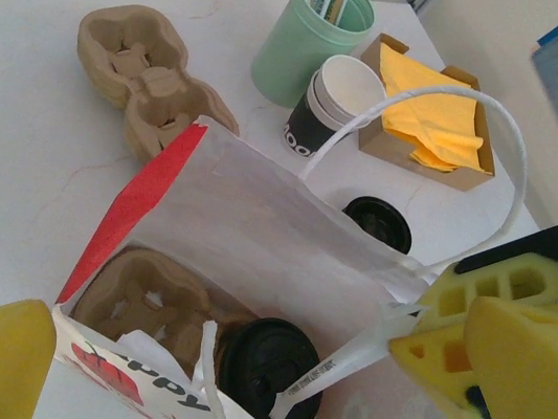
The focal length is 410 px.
Sighting down the gripper, is the pale green cup at [304, 39] within 3.1 cm of that line?
Answer: no
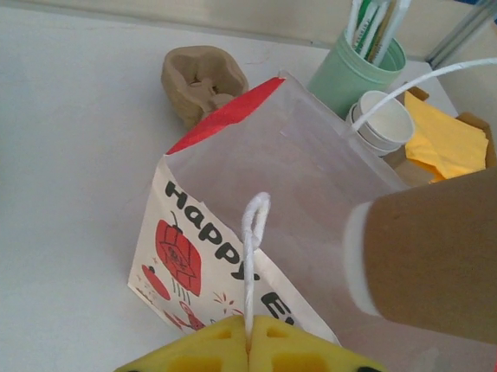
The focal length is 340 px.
Sighting down the gripper, is the paper bag at [274, 142] within 1 cm of that line?
Answer: no
